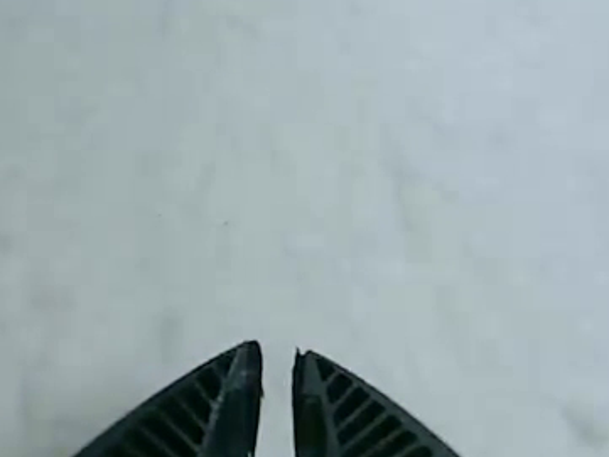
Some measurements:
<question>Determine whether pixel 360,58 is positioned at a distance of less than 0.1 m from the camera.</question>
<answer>no</answer>
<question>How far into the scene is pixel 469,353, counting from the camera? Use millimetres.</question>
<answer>~181 mm</answer>
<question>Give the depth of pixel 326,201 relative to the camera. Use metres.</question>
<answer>~0.204 m</answer>
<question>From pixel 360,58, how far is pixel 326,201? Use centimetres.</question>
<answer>~5.4 cm</answer>
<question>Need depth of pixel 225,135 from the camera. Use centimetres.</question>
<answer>~21.5 cm</answer>
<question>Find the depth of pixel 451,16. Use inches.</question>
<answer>~9.6 in</answer>
